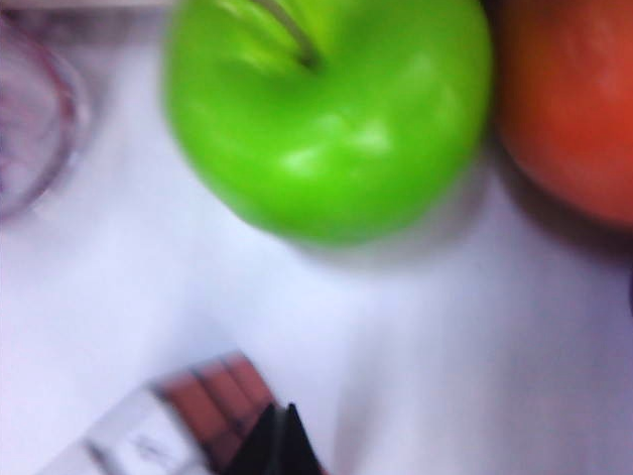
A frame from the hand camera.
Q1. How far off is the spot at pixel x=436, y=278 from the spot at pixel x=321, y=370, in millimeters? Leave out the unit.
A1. 49

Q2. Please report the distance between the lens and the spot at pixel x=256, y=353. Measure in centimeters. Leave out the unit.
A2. 15.8

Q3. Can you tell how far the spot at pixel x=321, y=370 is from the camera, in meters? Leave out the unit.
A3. 0.154

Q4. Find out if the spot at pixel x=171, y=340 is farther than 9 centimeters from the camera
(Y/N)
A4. Y

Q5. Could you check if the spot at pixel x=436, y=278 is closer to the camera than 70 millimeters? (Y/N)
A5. N

